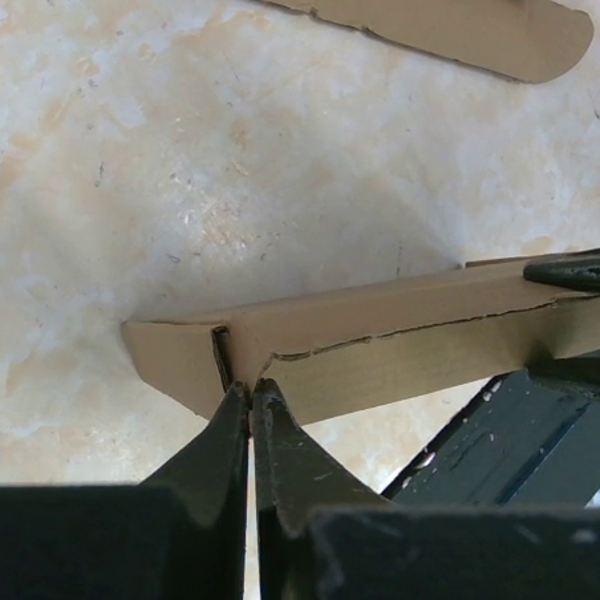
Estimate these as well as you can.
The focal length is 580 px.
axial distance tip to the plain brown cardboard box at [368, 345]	0.6 inches.
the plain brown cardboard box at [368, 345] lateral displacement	1.2 inches right.
